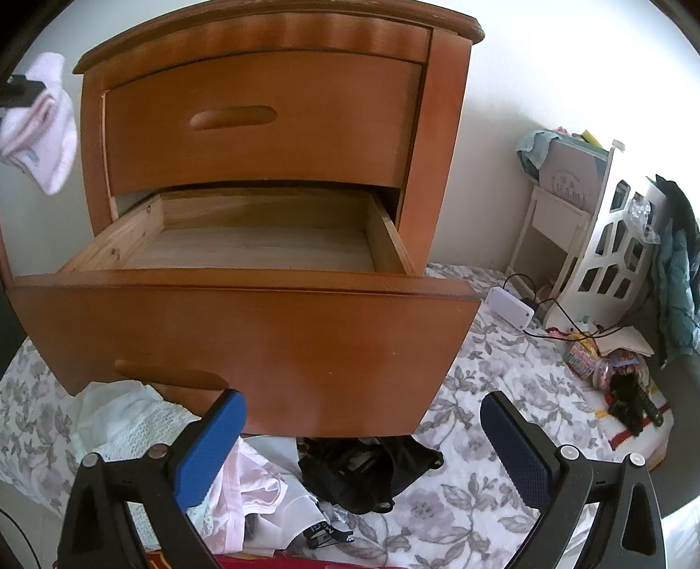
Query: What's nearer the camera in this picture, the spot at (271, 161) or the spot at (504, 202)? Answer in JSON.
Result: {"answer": "spot at (271, 161)"}
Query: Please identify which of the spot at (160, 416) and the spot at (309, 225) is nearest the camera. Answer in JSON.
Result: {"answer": "spot at (160, 416)"}
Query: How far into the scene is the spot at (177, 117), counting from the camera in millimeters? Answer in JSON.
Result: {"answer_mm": 225}
